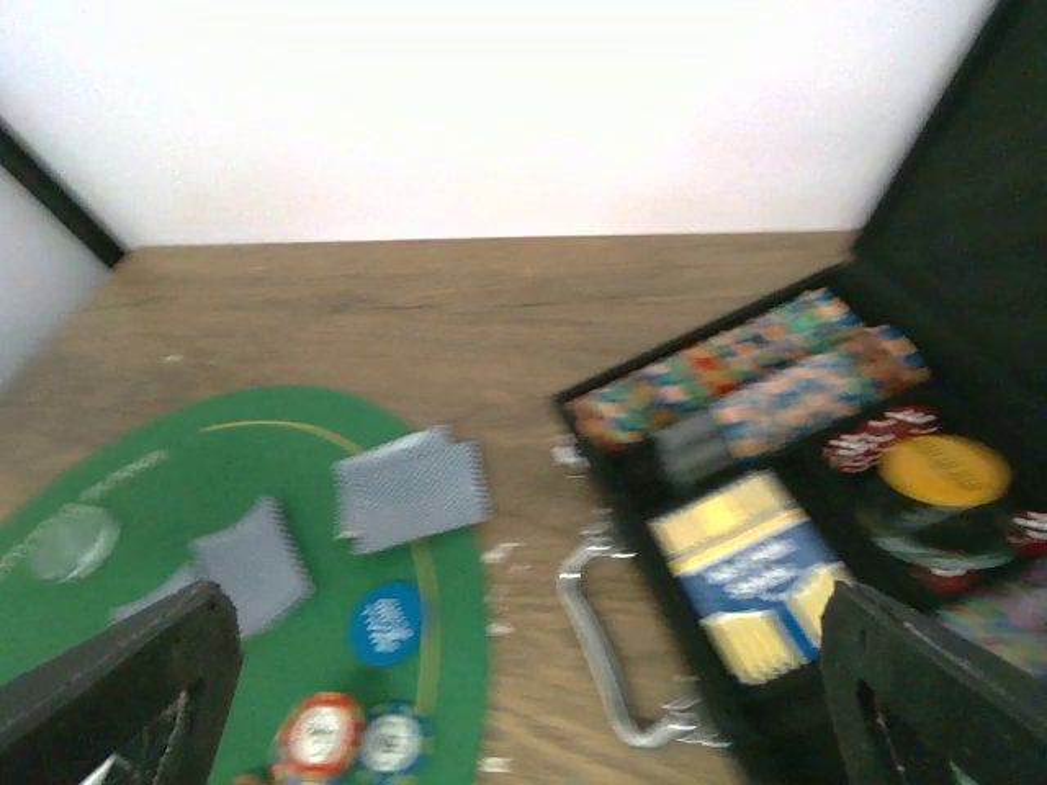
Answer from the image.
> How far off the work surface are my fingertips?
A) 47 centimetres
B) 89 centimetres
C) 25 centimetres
C) 25 centimetres
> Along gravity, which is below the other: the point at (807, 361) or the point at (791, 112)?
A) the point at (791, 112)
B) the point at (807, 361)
B) the point at (807, 361)
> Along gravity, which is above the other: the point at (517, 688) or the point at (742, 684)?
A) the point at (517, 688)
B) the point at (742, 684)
B) the point at (742, 684)
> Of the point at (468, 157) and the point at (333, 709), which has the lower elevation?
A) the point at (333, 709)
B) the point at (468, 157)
A) the point at (333, 709)
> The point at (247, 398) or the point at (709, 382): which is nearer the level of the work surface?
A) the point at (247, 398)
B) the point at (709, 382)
A) the point at (247, 398)
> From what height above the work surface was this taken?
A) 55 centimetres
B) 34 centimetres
B) 34 centimetres
